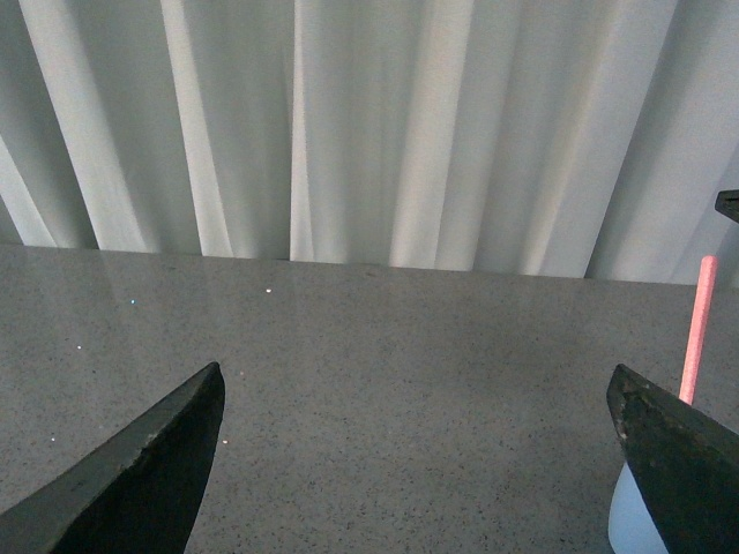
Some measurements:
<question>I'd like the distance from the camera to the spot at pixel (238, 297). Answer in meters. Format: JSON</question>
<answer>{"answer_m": 0.608}</answer>
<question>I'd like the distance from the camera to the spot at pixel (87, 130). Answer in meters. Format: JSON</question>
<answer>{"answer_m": 0.592}</answer>
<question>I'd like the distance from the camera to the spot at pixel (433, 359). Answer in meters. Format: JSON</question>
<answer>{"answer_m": 0.513}</answer>
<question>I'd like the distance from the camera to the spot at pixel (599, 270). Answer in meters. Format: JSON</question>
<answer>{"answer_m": 0.686}</answer>
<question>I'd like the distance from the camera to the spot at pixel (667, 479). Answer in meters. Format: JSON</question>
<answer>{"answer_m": 0.082}</answer>
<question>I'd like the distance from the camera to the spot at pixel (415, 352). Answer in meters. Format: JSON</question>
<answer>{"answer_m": 0.522}</answer>
